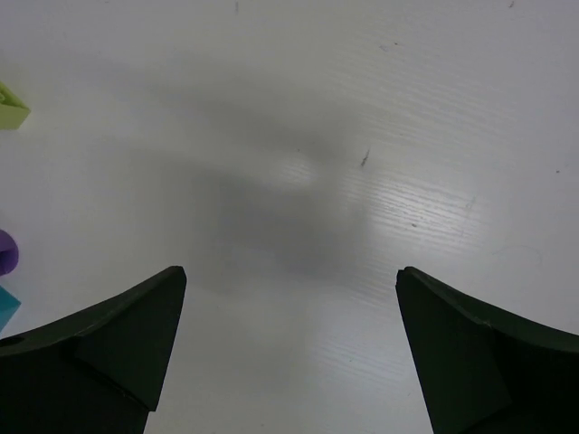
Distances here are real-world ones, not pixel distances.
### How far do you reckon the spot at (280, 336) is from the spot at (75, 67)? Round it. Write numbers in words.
ten inches

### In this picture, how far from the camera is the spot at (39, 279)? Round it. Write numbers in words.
eleven inches

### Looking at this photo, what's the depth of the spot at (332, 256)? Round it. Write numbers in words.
ten inches

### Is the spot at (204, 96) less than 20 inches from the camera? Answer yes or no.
yes

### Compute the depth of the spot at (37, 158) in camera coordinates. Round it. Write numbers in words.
ten inches

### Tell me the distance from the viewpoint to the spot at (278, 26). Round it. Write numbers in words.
nine inches

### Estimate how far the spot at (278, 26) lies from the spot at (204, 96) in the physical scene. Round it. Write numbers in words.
three inches

